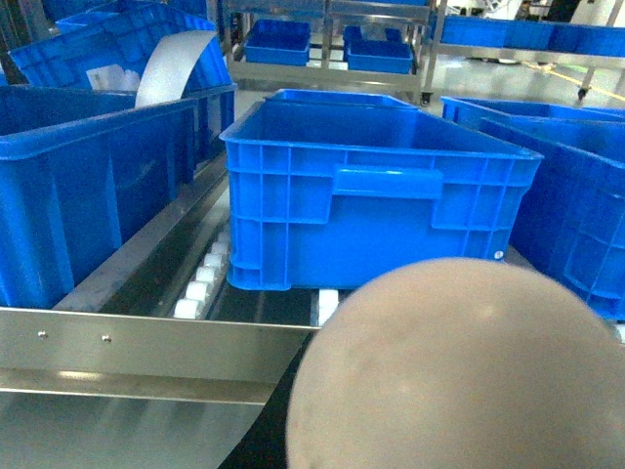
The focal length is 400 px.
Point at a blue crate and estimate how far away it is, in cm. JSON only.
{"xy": [348, 194], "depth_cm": 39.1}
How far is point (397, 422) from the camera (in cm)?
6.8
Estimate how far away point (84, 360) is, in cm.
37.4
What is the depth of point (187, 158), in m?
0.70
